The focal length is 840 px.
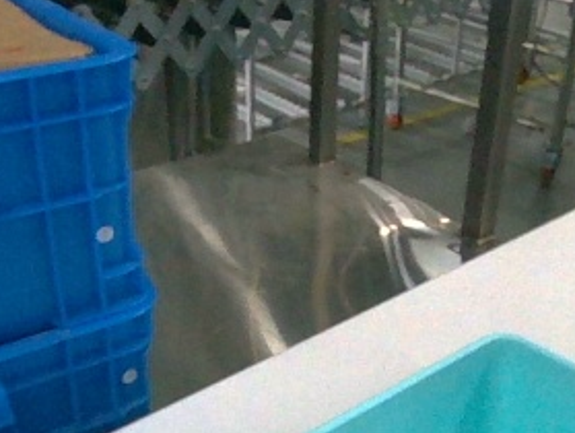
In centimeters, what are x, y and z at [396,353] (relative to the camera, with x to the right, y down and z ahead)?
(7.5, 9.5, 56.9)

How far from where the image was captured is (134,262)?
525 mm

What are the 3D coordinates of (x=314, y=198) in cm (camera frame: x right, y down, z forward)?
(4.6, -2.6, 144.5)

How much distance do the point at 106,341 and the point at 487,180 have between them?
2.818 ft

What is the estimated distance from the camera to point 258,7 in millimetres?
1669

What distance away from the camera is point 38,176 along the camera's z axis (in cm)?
46.5

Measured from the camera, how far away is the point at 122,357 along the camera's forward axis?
0.537m

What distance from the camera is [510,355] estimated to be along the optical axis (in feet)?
1.306

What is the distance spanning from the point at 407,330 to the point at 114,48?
10.93 inches

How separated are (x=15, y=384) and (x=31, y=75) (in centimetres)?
18.4

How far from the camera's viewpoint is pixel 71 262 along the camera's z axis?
1.631 feet

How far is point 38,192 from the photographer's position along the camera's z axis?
0.469m

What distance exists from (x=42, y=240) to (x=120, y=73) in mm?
105

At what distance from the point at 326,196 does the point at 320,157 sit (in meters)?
0.139

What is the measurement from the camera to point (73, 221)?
0.489 m

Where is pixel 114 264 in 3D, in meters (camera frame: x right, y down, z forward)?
(-0.107, 0.031, 0.518)

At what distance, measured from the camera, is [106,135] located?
48.1 centimetres

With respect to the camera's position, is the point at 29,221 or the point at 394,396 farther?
the point at 29,221

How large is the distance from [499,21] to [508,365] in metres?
0.850
